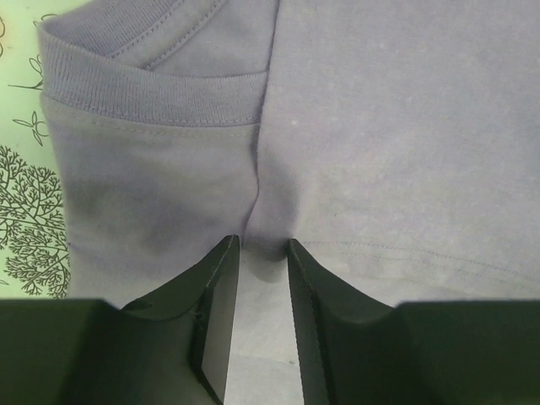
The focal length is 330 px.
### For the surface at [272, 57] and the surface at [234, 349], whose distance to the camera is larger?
surface at [234, 349]

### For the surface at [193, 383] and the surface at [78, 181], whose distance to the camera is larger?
surface at [78, 181]

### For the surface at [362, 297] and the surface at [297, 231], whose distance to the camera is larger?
surface at [297, 231]

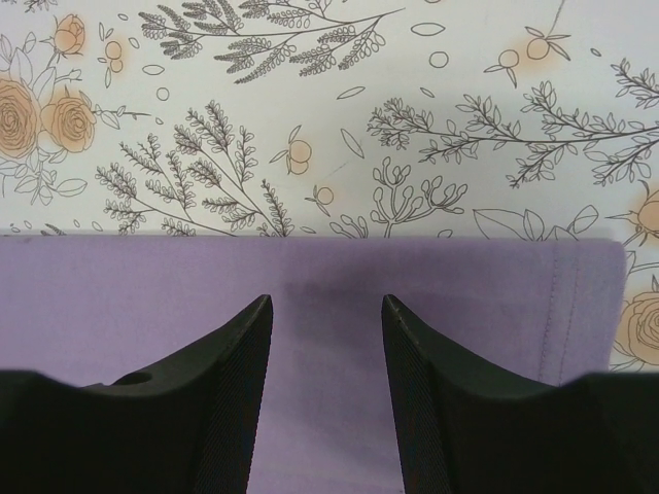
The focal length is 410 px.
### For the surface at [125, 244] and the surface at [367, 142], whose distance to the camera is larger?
surface at [125, 244]

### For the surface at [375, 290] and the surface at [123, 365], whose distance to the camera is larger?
surface at [123, 365]

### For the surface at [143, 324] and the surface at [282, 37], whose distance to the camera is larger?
surface at [143, 324]

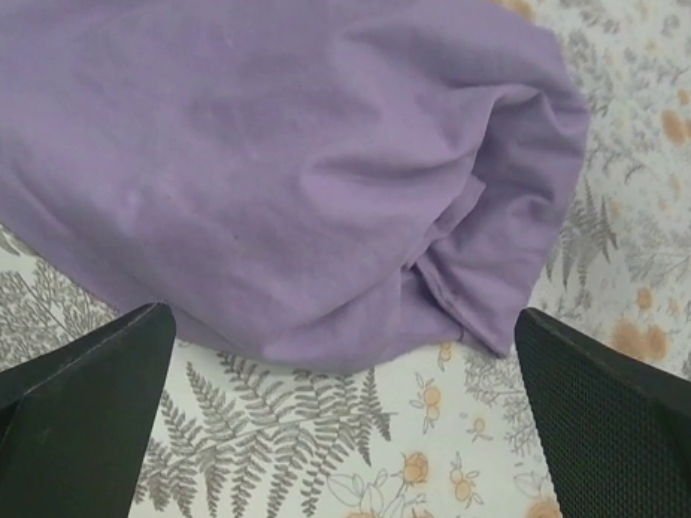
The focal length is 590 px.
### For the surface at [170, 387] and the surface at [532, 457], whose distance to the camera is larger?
surface at [532, 457]

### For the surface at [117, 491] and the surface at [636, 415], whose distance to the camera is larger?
surface at [117, 491]

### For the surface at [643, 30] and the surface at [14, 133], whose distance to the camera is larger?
surface at [643, 30]

